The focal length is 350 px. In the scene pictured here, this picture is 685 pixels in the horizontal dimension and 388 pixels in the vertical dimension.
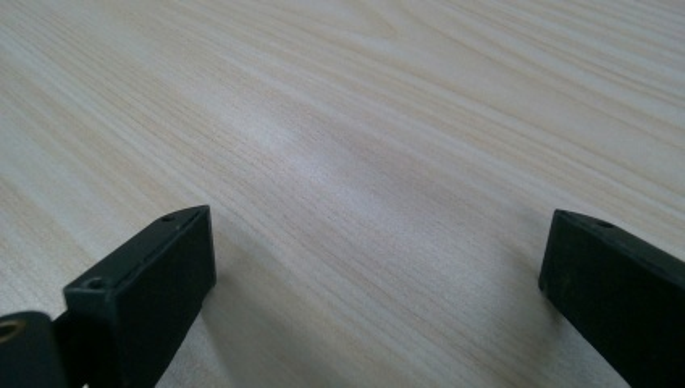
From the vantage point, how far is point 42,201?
110 millimetres

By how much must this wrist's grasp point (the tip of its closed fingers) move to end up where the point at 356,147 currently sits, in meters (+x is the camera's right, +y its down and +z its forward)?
(-0.004, -0.022, 0.007)

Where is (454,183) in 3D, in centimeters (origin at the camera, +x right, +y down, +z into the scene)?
(3.6, -0.3, 11.3)

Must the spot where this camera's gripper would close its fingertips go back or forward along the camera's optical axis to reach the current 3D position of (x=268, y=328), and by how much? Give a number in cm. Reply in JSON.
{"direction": "back", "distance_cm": 2.0}

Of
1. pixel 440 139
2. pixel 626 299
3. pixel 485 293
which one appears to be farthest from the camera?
pixel 440 139

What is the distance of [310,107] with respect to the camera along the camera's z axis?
12.7 centimetres

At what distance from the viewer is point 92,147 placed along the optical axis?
11.9cm

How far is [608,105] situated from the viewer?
128 mm

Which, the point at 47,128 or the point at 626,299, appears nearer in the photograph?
the point at 626,299

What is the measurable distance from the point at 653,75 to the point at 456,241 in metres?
0.110

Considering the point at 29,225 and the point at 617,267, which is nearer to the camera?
the point at 617,267

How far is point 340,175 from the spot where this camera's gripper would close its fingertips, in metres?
0.016

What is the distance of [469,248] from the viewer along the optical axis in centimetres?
10.3

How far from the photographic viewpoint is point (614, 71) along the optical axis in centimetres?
13.5

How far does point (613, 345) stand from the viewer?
6.7 centimetres

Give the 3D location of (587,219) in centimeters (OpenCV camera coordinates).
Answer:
(5.3, 0.5, 7.5)

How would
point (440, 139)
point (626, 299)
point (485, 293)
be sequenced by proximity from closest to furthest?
point (626, 299)
point (485, 293)
point (440, 139)

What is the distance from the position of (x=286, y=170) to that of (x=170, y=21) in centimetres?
9.2

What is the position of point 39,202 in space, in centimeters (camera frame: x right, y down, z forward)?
(-9.5, 0.3, 11.0)

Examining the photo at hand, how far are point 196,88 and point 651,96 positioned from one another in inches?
6.69

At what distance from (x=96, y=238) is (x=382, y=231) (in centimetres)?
8.6

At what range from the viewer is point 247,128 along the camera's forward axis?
0.123 metres

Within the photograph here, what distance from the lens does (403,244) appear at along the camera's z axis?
0.103 meters

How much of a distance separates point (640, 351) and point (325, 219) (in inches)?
3.00

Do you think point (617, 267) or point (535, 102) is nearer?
point (617, 267)

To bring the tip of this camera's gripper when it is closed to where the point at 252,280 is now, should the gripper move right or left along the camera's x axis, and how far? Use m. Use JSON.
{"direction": "left", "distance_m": 0.034}

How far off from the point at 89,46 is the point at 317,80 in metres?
0.096
